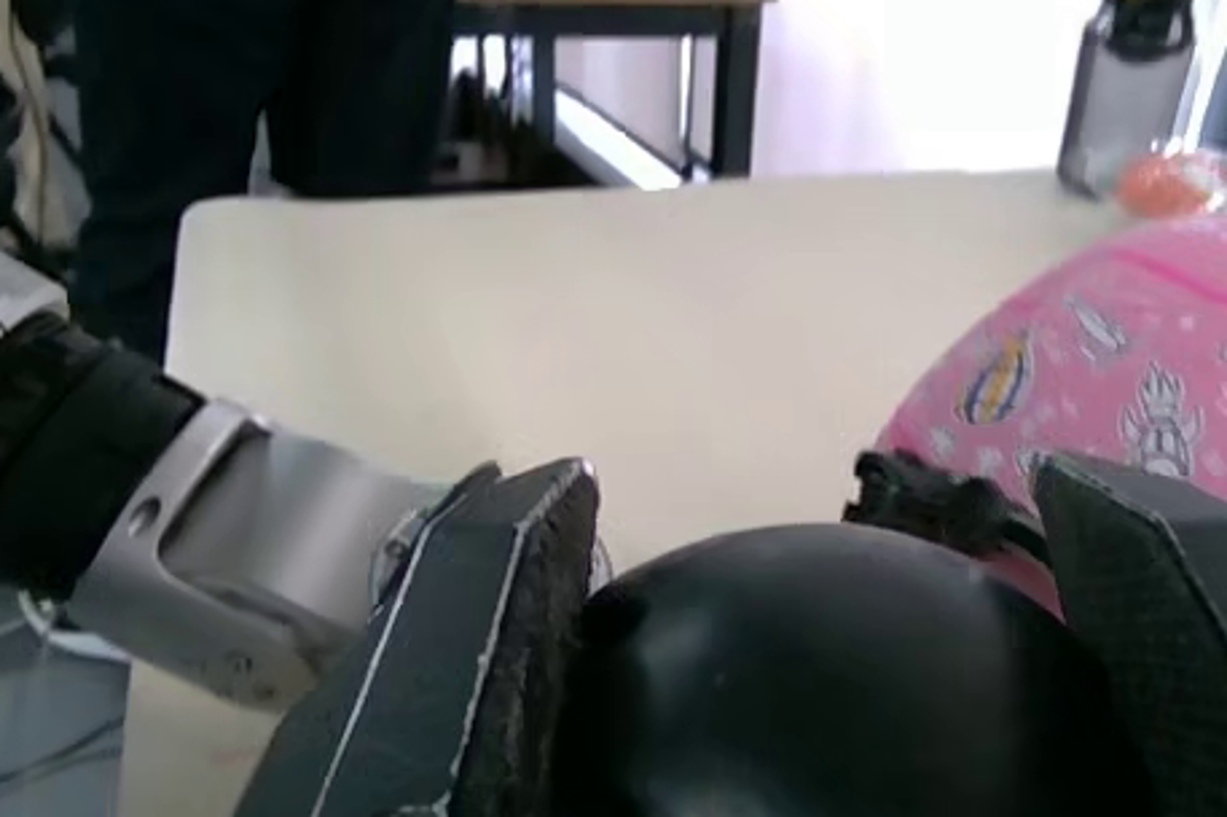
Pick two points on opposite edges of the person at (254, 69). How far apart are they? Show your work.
True span: about 37.7 cm
Edges: (78, 74), (448, 64)
Span in the image = sqrt((448 - 78)^2 + (74 - 64)^2) = 370 px
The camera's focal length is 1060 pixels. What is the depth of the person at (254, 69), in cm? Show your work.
Distance = focal length * true span / span in the image = 1060 * 37.7 / 370 = 108.0 cm
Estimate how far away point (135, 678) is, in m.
0.32
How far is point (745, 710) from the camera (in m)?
0.07
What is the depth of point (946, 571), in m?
0.09
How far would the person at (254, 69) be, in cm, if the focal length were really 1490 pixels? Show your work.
Distance = focal length * true span / span in the image = 1490 * 37.7 / 370 = 151.8 cm
